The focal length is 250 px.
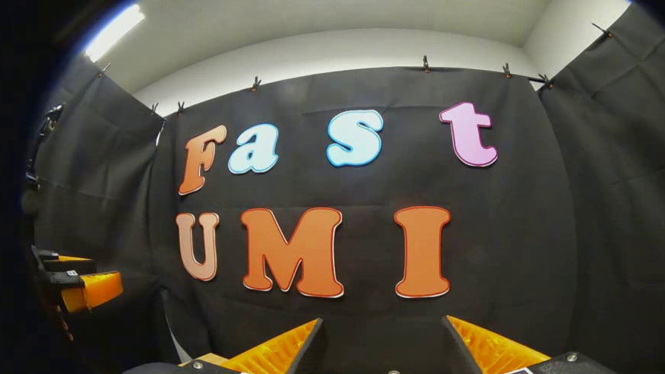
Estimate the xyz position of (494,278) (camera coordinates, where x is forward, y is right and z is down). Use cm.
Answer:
(54.0, 46.1, 29.7)

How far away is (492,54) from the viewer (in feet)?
3.823

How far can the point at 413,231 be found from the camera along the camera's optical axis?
0.652 meters

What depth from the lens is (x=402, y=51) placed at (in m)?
1.196

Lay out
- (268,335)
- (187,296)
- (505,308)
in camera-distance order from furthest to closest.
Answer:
(187,296), (268,335), (505,308)

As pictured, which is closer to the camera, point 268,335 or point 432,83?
point 268,335

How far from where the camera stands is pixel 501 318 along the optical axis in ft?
1.596

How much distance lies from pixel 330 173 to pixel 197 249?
609mm

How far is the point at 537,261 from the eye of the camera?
50.5 cm

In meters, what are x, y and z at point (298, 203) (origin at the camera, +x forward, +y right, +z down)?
(0.766, -0.109, 0.057)

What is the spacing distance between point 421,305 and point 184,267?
3.005 ft

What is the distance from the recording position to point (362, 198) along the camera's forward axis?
721 mm

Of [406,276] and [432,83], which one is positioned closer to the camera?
[406,276]

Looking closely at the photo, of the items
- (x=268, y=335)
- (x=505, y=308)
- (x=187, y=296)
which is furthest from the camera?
(x=187, y=296)

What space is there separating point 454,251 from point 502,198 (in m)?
0.251

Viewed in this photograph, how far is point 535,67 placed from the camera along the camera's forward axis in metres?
1.026

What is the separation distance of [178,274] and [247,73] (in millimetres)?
1333

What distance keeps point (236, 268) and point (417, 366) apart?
27.33 inches

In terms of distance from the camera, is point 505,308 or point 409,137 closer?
point 505,308

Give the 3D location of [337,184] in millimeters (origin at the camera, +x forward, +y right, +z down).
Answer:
(754, 16, -9)

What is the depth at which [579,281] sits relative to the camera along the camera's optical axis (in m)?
0.397

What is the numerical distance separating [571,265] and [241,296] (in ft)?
3.720

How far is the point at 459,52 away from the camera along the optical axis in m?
1.160
